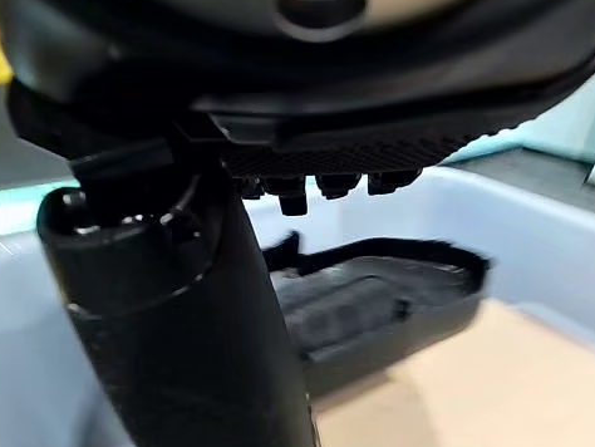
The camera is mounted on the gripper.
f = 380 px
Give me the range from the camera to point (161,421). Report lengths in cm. 6 centimeters, roughly.
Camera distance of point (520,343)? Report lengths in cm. 22 centimeters or so.
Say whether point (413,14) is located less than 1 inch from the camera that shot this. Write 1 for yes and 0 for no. 0
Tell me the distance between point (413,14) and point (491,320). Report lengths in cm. That's roughly 24 centimeters.
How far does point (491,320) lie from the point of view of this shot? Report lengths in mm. It's roughly 236 millimeters from the lens.
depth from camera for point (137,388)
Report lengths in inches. 2 inches.
